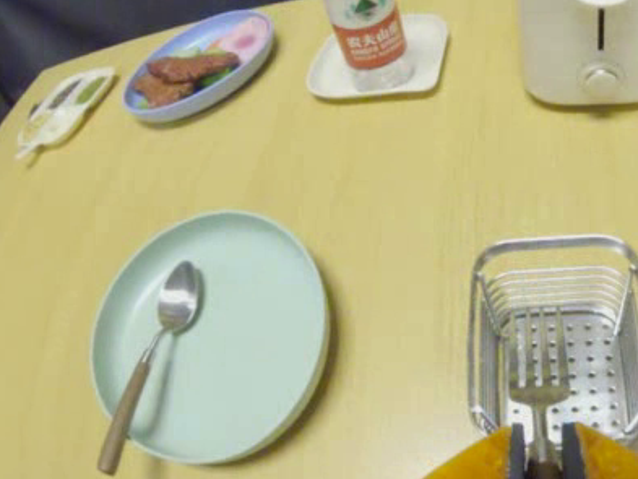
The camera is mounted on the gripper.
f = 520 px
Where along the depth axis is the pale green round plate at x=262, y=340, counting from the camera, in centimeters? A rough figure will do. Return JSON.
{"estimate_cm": 36}
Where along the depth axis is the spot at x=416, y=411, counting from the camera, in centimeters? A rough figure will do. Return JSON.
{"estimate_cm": 30}
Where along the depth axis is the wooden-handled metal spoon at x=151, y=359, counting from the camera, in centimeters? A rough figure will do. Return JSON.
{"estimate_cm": 37}
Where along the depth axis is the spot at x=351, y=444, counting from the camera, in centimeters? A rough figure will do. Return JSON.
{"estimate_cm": 30}
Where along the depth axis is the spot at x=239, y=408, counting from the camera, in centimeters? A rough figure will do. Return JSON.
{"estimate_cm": 34}
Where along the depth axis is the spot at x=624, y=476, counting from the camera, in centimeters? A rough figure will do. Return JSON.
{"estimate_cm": 10}
